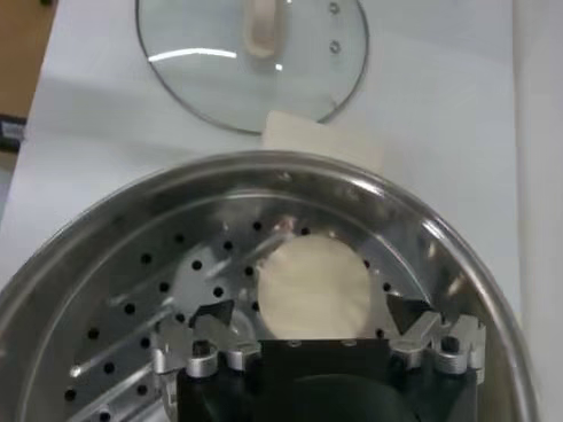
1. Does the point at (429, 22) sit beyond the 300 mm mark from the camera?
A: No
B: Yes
B
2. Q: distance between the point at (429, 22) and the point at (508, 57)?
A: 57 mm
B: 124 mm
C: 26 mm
B
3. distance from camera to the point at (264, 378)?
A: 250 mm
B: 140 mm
B
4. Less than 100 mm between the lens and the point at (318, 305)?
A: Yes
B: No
B
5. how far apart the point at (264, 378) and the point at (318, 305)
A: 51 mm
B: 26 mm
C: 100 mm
C
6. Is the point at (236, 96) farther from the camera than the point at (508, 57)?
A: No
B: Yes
A
